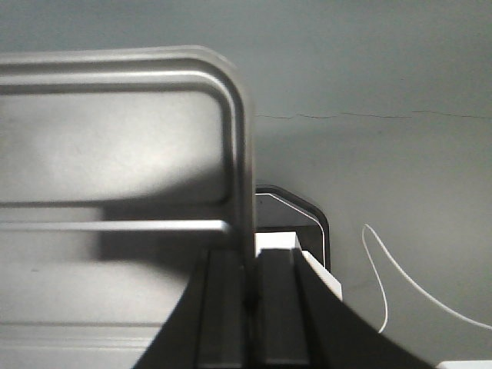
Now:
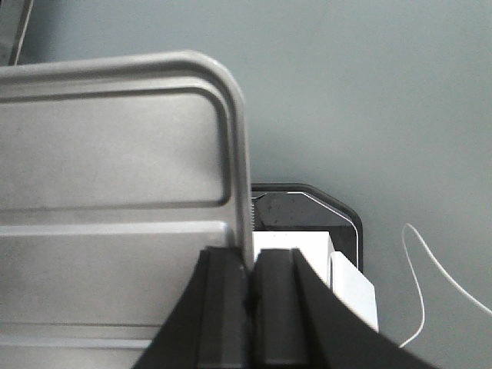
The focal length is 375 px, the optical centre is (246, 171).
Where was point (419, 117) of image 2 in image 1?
[380, 120]
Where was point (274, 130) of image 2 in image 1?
hidden
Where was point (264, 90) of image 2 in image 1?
hidden
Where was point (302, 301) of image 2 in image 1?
on the gripper
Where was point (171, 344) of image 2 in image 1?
on the gripper
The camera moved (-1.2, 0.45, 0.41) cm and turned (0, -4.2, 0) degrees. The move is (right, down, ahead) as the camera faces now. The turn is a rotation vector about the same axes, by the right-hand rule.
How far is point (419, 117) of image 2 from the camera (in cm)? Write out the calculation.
Match in image 1: (380, 120)
Lens distortion: small
With the camera's turn undone = (380, 120) rotated by (0, 4.2, 0) degrees = (412, 118)
Shift in x = 412 - 419 = -7 px, too small to triangulate
Depth by eye ≈ 89.9 cm
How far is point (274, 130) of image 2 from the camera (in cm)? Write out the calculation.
Match in image 1: hidden, so can't triangulate
Depth by eye ≈ 98.0 cm
